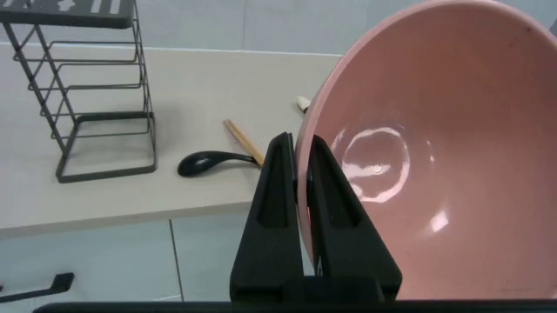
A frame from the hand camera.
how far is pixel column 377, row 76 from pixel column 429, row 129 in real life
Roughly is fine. About 2 inches.
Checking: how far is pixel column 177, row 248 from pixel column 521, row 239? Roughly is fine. About 15 inches.
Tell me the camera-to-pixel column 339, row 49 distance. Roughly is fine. About 37 inches.
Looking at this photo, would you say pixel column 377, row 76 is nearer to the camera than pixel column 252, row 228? No.
